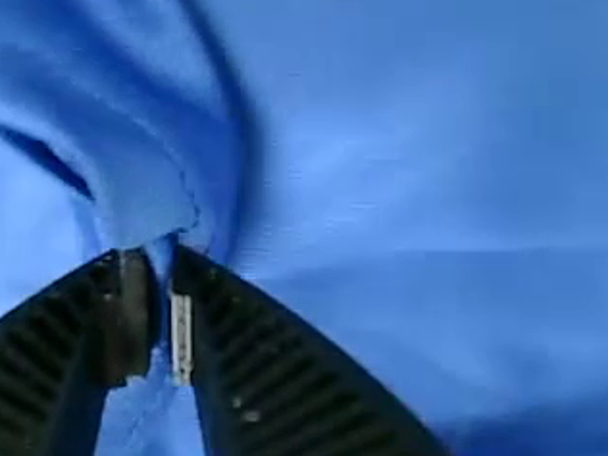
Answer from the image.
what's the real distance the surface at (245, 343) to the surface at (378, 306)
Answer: 6.8 cm.
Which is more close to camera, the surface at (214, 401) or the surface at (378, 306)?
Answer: The surface at (214, 401).
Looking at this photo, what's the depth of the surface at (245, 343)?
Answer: 10.8 cm.
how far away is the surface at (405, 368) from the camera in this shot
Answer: 17.9 cm.
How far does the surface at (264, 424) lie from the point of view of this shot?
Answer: 9.6 cm.
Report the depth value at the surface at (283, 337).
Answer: 10.9 cm.
